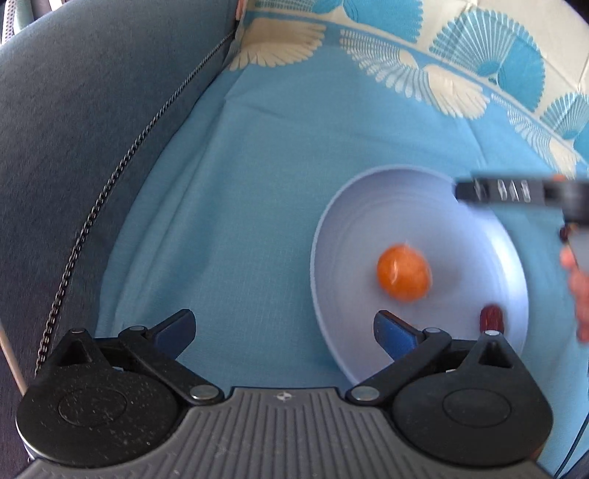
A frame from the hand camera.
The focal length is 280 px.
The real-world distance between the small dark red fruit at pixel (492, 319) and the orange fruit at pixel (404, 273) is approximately 9 centimeters.
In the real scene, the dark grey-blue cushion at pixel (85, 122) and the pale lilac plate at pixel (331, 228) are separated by 18 centimeters, point to point.
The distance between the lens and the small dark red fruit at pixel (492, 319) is 16 centimeters.
